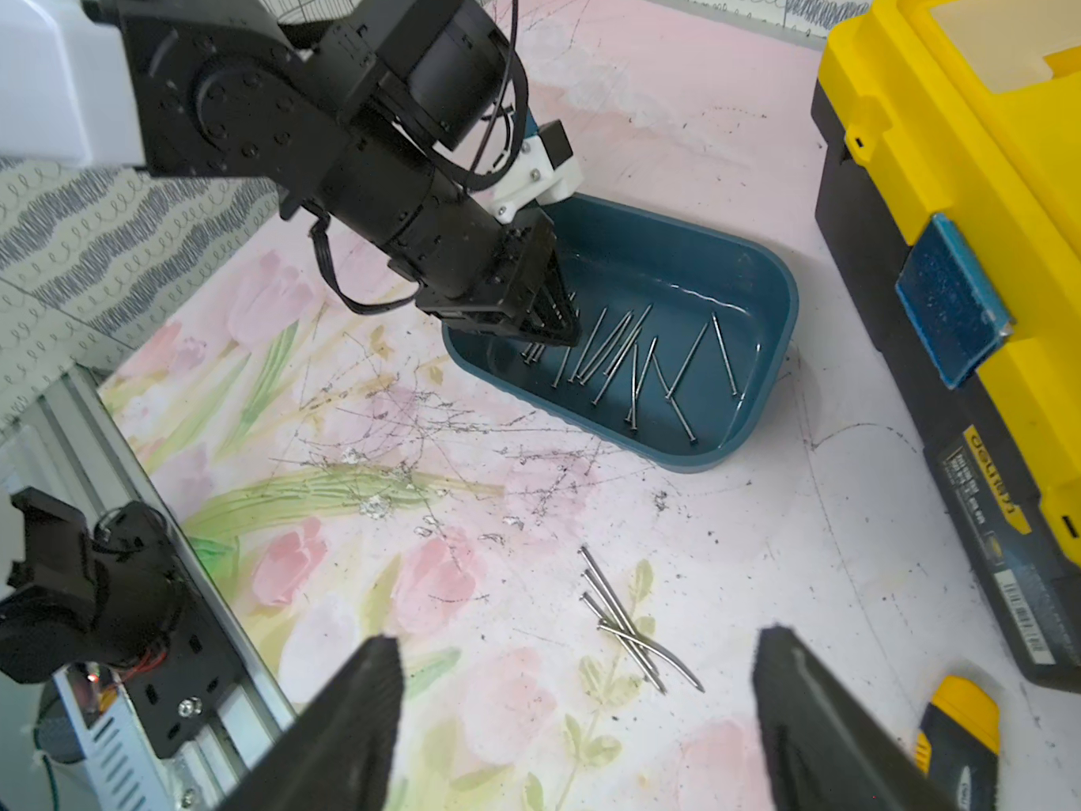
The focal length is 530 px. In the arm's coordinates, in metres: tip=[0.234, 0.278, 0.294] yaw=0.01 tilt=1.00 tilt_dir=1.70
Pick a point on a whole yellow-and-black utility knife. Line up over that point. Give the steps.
Whole yellow-and-black utility knife: at (957, 748)
Going straight down, the gripper lands at: (657, 679)
Gap right in the image ≈ 0.153 m
Gap up in the image ≈ -0.029 m
Image right, in the arm's axes = (cos(yaw), sin(yaw)) = (cos(0.01), sin(0.01)) = (1.000, 0.010)
Image up, in the arm's axes = (-sin(yaw), cos(yaw)) = (-0.010, 1.000)
Move = gap right × image right + gap up × image up = 0.153 × (1.000, 0.010) + (-0.029) × (-0.010, 1.000) = (0.153, -0.027) m
New position = tip + move = (0.234, 0.278) + (0.153, -0.027) = (0.387, 0.251) m
Distance to move = √(0.153² + (-0.027)²) = 0.155 m
Lined up before moving (within 0.02 m)? 0.155 ≥ 0.02, so no
